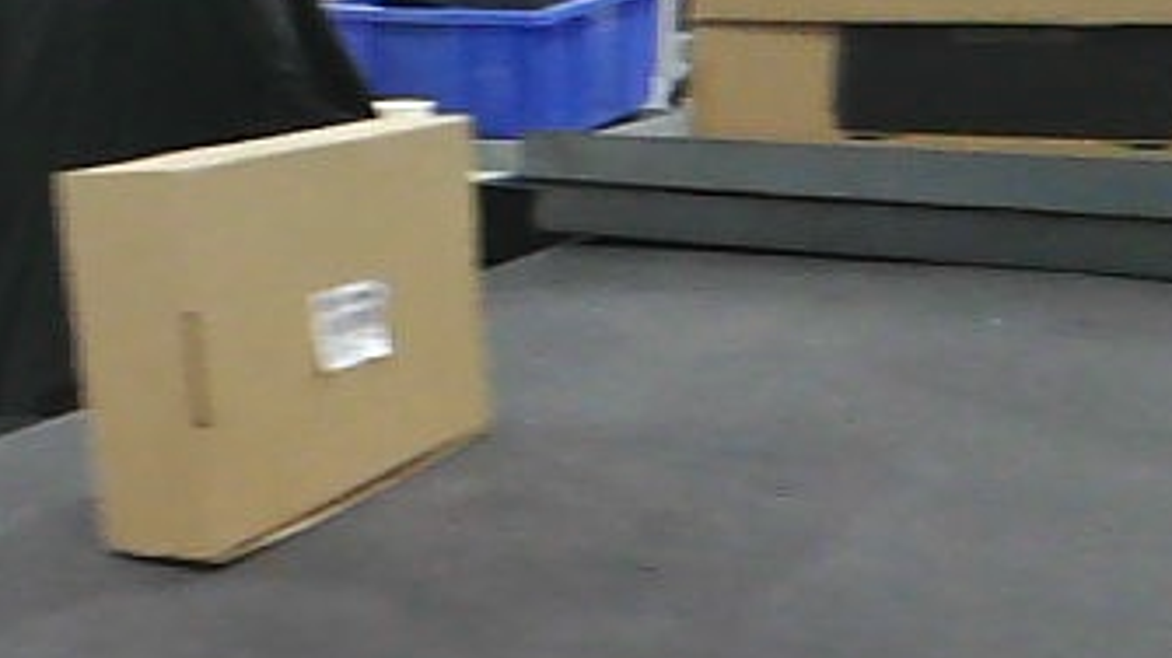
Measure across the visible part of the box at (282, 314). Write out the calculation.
Actual size ≈ 15.3 cm
Opposite edges: (259, 143), (311, 521)
Apparent size = sqrt((311 - 259)^2 + (521 - 143)^2) = 382 px
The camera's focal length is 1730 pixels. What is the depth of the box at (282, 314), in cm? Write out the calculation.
Depth = focal length * actual size / apparent size = 1730 * 15.3 / 382 = 69.3 cm
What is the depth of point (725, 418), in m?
0.867
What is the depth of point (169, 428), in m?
0.626
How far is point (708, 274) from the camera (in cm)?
123.3
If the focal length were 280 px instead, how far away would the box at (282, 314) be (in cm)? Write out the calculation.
Depth = focal length * actual size / apparent size = 280 * 15.3 / 382 = 11.2 cm
